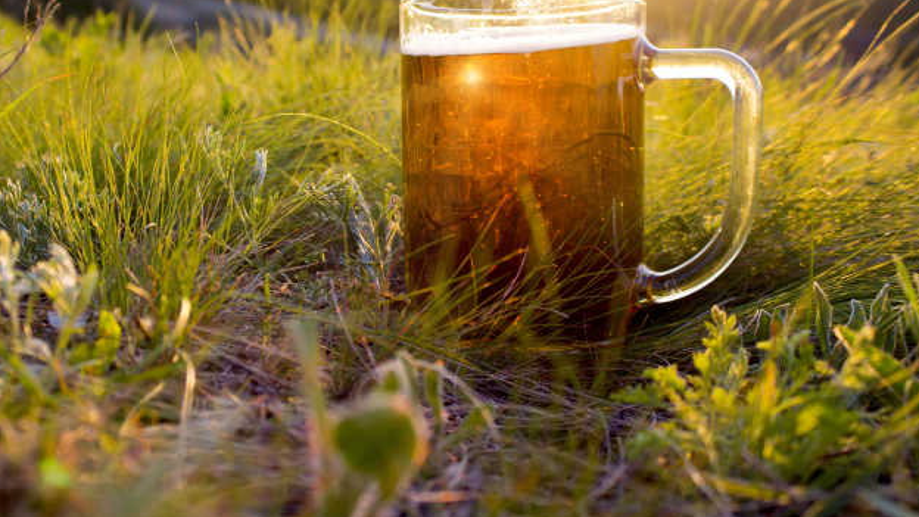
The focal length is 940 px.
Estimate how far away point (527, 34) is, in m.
0.333
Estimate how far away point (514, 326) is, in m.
0.350
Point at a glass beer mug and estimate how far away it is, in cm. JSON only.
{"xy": [548, 152], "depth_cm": 33.9}
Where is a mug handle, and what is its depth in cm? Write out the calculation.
Location: (738, 176)
Opposite edges: (697, 290), (717, 49)
Span in the image = √((717 - 697)² + (290 - 49)²) = 242 px
Actual span ≈ 9.5 cm
Depth = focal length × actual span / span in the image = 940 × 9.5 / 242 = 36.9 cm
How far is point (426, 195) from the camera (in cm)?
35.7
